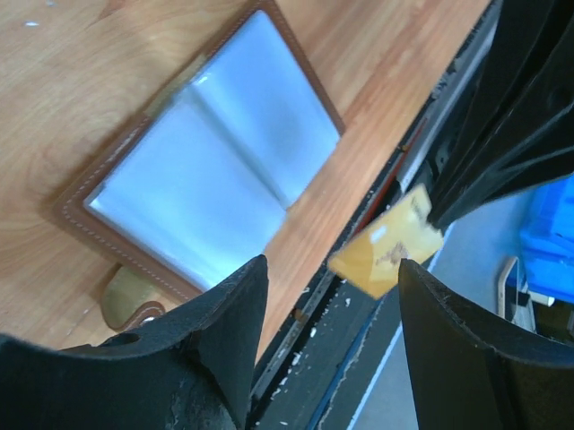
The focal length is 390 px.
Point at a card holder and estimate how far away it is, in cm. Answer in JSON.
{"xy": [179, 199], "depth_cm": 18.7}
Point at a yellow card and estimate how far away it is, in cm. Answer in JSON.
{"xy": [399, 237], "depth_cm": 18.0}
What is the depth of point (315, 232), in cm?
28.4
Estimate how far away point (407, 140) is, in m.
0.369
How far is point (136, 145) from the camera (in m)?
0.168
